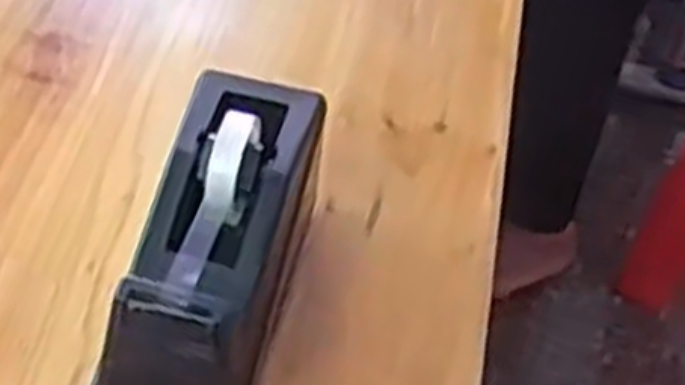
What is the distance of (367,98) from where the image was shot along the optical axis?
2.059ft

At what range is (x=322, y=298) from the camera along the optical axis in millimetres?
513

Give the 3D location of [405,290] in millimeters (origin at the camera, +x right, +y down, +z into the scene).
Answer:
(27, 44, 525)

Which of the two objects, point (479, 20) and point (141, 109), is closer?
point (141, 109)

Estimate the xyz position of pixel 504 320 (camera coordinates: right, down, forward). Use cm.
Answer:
(19.4, 15.5, 143.8)

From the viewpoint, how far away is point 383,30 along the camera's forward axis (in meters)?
0.680

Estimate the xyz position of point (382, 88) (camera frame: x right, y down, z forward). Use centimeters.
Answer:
(2.1, -5.6, 63.8)

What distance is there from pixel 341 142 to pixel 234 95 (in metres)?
0.102

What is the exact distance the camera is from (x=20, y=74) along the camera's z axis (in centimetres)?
60.9

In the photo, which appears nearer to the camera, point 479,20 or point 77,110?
point 77,110

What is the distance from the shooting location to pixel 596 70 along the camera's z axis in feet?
4.468

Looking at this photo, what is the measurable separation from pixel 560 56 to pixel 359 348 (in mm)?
871

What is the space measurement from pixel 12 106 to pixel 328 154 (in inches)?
6.45

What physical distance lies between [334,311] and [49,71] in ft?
0.716

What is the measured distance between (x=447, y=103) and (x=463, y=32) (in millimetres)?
70

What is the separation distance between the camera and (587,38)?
1324 millimetres

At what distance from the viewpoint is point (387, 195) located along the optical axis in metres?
0.574

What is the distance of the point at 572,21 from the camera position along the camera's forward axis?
4.241 ft

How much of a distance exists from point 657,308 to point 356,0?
93.1cm

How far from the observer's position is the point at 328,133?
23.55 inches
